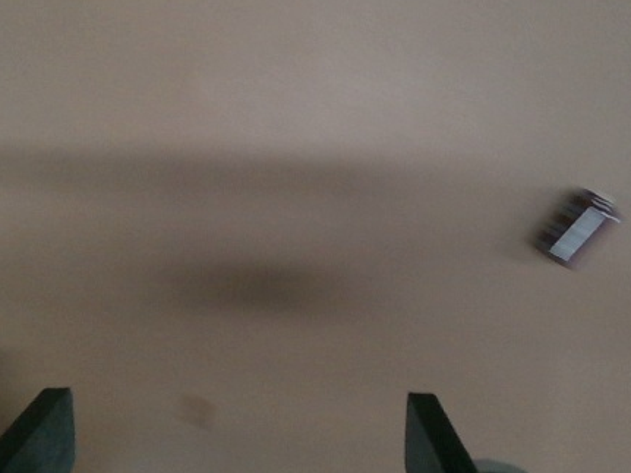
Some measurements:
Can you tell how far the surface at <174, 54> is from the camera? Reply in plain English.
In camera coordinates, the surface at <174, 54> has a depth of 40.2 centimetres.
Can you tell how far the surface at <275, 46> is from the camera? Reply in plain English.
In camera coordinates, the surface at <275, 46> has a depth of 39.9 centimetres.
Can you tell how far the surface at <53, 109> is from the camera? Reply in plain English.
In camera coordinates, the surface at <53, 109> has a depth of 41.1 centimetres.
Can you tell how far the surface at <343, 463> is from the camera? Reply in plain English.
In camera coordinates, the surface at <343, 463> has a depth of 46.3 centimetres.
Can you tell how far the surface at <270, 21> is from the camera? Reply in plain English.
In camera coordinates, the surface at <270, 21> has a depth of 39.6 centimetres.
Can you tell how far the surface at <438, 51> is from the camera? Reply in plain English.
In camera coordinates, the surface at <438, 51> has a depth of 39.9 centimetres.
